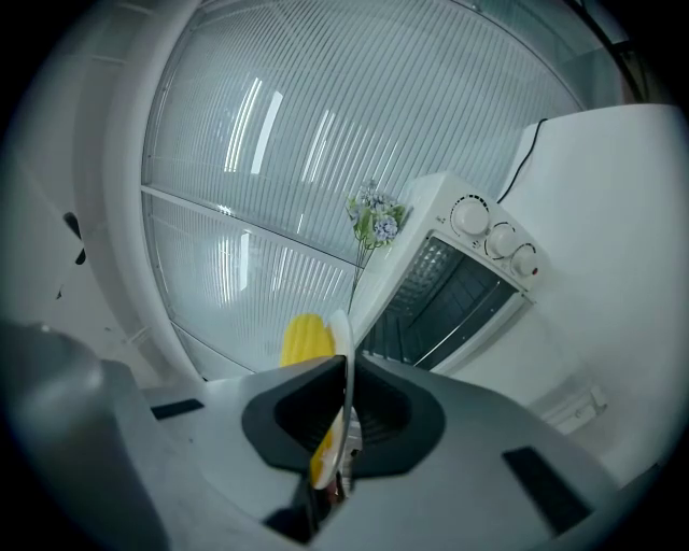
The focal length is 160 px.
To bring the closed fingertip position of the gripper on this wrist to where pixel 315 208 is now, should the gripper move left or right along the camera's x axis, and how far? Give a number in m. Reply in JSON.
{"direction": "left", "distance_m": 0.087}

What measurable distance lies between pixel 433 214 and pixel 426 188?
5.0cm

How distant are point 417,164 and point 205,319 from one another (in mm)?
1350

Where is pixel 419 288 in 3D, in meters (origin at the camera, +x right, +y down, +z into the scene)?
(0.243, 0.046, 0.514)

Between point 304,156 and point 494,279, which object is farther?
point 304,156

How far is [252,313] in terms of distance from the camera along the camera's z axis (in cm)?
72.4

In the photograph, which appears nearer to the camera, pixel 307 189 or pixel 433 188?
pixel 433 188

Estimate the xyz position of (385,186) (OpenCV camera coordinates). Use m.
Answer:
(0.114, -0.256, 0.427)

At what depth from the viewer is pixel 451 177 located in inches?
5.91

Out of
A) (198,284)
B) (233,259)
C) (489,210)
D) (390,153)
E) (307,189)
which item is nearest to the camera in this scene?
(489,210)

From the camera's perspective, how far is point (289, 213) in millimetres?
493

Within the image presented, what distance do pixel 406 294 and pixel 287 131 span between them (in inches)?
25.17

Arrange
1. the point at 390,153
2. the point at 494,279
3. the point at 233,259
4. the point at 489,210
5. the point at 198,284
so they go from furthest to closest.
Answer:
the point at 198,284 → the point at 233,259 → the point at 390,153 → the point at 494,279 → the point at 489,210

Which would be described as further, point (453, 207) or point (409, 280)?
point (409, 280)

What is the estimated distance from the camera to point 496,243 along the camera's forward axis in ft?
0.540

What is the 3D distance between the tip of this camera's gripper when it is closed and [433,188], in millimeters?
207

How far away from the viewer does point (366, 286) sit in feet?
1.052

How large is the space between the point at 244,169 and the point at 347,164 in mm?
344

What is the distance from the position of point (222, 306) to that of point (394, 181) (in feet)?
3.190

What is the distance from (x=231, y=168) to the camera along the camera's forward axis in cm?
43.3

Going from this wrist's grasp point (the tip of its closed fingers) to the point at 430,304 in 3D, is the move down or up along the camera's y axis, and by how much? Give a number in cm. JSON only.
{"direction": "down", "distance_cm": 4.0}

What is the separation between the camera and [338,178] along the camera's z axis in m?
0.427

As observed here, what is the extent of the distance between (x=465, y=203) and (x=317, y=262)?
46.0 cm

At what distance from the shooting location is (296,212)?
0.489 m

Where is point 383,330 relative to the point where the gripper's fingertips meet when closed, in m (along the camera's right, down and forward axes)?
(0.119, 0.114, 0.361)

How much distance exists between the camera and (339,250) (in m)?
0.527

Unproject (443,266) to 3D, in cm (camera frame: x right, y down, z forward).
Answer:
(29.6, -2.7, 45.5)
